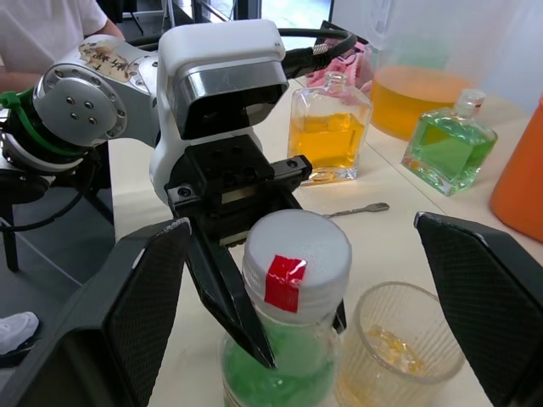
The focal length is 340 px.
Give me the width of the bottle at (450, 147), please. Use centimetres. 9.9
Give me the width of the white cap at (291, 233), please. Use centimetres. 3.7
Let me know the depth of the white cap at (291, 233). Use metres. 0.126
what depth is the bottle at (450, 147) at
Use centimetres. 43.1
